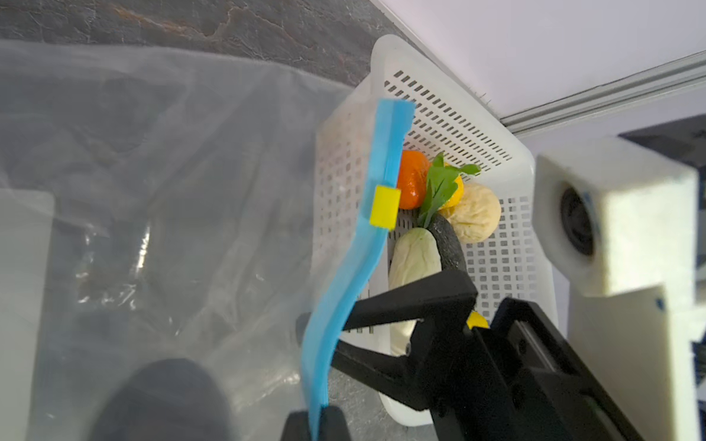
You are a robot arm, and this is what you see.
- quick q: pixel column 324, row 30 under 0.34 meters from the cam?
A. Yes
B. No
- B
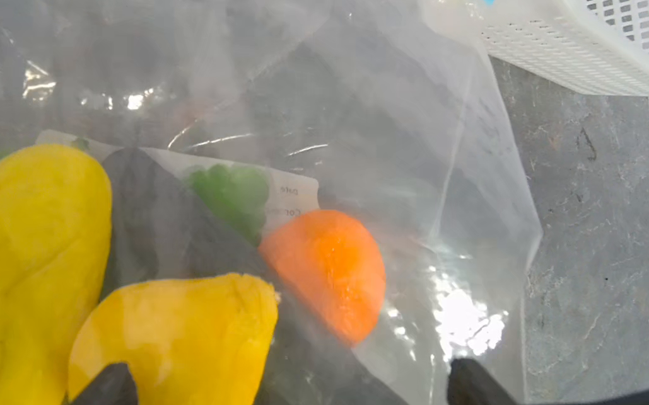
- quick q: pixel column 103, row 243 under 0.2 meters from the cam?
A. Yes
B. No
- A
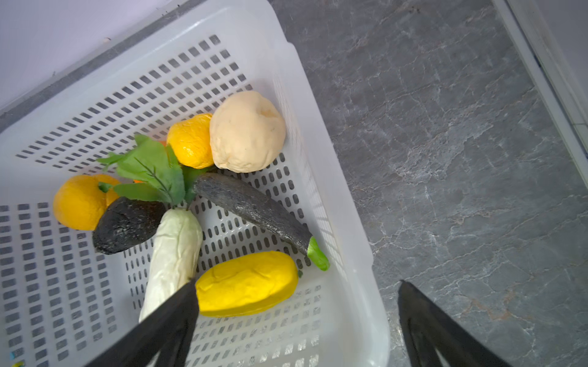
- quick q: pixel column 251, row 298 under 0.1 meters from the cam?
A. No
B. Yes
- A
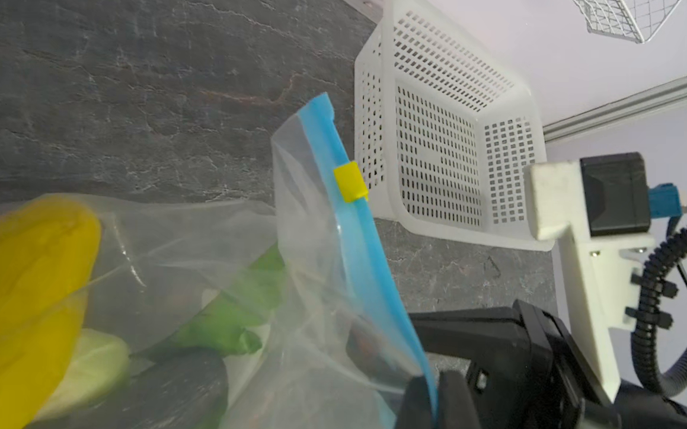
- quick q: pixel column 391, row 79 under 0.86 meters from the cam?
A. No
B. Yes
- B
